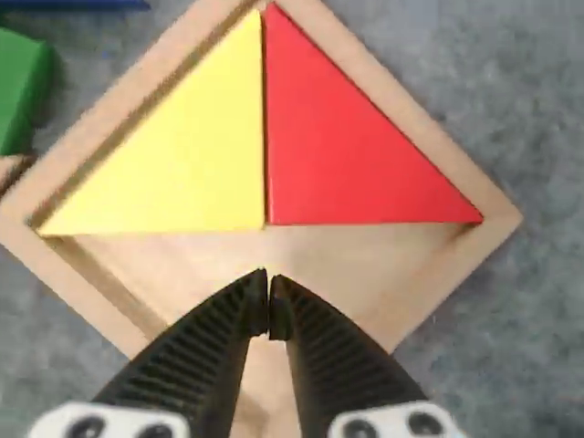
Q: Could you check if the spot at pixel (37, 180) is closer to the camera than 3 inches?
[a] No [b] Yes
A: [a]
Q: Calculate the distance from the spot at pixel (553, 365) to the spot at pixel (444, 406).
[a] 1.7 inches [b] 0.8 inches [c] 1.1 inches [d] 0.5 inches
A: [a]
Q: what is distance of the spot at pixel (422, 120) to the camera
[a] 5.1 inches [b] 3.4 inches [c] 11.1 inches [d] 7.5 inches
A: [a]
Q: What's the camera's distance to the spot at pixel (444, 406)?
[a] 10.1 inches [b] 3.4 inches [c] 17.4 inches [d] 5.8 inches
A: [d]
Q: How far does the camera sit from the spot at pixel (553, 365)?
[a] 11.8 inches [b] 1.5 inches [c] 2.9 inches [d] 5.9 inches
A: [d]
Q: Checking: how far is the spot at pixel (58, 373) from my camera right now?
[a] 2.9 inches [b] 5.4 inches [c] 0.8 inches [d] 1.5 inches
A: [b]
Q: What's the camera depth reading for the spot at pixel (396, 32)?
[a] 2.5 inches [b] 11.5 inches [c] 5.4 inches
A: [c]
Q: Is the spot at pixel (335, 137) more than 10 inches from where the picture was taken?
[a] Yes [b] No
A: [b]
